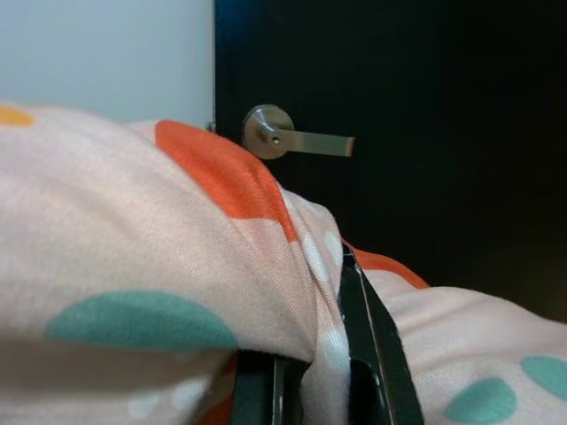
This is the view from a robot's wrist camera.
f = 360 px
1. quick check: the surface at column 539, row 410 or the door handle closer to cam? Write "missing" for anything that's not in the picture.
surface at column 539, row 410
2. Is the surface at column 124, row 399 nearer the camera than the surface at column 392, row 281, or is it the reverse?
surface at column 124, row 399
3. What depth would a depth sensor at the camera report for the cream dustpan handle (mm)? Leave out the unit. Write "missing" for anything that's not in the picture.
missing
